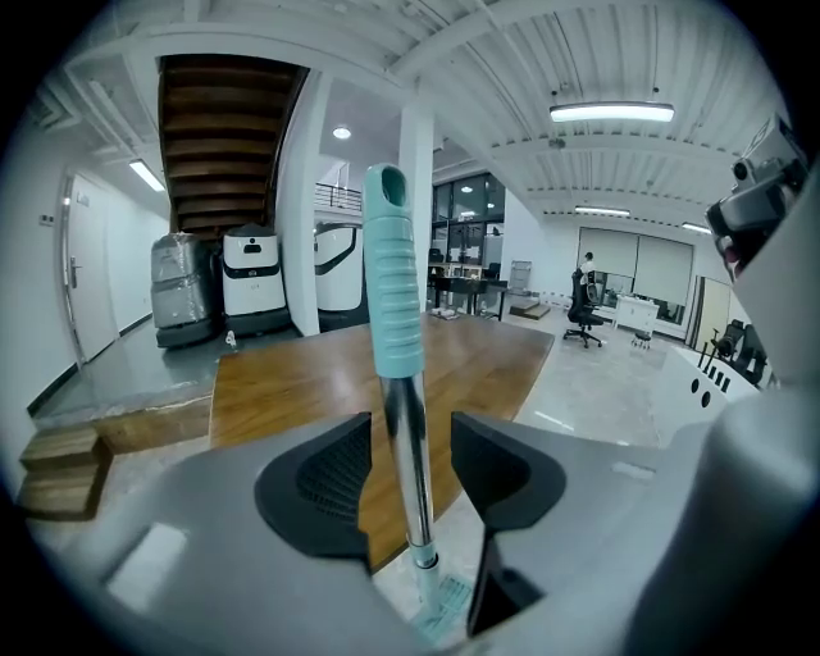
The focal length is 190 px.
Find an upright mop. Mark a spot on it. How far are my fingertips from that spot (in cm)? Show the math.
Where the fingertips would meet: pixel (426, 410), depth ~ 11.0 cm
Upright mop: pixel (393, 288), depth ~ 7.7 cm
Forward = object depth - fingertip depth = 7.7 - 11.0 = -3.3 cm
Right of the fingertips ~ -1.6 cm
Down from the fingertips ~ -6.7 cm
Straight-line distance = sqrt(forward**2 + right**2 + down**2) = sqrt((-3.3)**2 + (-1.6)**2 + (-6.7)**2) = 7.6 cm
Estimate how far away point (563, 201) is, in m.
3.25
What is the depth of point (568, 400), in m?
1.37
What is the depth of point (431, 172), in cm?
151.3
